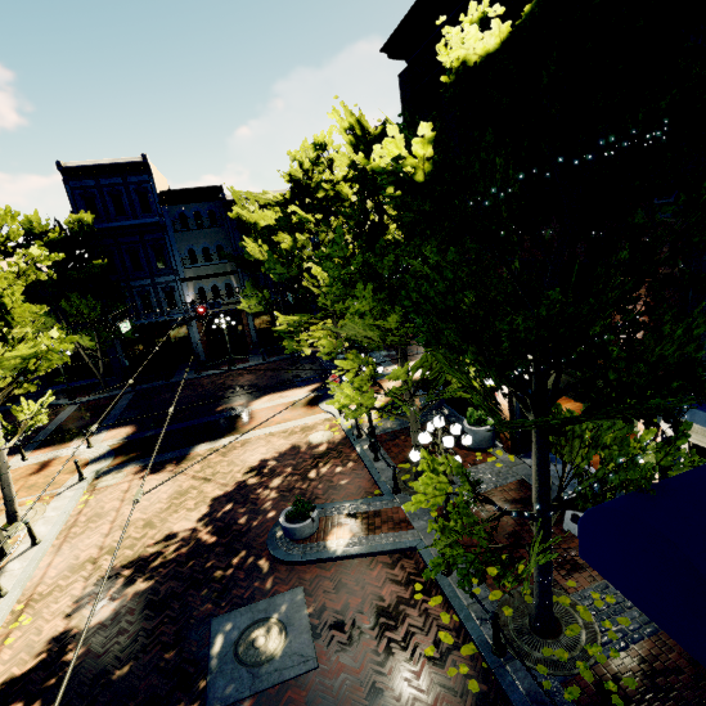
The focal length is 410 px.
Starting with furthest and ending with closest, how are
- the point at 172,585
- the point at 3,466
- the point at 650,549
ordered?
the point at 3,466 → the point at 172,585 → the point at 650,549

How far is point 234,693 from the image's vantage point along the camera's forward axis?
7708mm

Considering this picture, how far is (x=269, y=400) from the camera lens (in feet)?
72.1

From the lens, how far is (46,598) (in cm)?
1087

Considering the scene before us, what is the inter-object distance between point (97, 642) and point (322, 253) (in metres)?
9.83

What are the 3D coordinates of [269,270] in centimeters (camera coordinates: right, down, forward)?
(-306, -304, 1537)

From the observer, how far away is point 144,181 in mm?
28576

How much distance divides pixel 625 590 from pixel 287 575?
7.73 m

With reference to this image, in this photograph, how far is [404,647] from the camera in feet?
26.2

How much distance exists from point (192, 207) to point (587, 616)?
103 feet

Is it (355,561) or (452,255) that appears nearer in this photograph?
(452,255)

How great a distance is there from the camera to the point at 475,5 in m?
5.37

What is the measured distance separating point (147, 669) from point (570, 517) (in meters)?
9.76

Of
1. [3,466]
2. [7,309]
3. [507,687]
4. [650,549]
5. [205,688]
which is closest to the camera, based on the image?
[650,549]

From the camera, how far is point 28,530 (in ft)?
41.8

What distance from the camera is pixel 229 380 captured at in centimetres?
2657

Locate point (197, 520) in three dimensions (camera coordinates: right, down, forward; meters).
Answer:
(-4.78, 5.17, 12.99)

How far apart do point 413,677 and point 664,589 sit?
5.08 meters

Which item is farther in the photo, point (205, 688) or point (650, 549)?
point (205, 688)

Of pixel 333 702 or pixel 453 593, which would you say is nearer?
pixel 333 702

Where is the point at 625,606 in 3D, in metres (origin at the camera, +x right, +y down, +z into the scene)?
(5.34, 4.96, 7.81)

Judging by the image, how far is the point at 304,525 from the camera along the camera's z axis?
1091cm

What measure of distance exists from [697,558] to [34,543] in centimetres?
1611
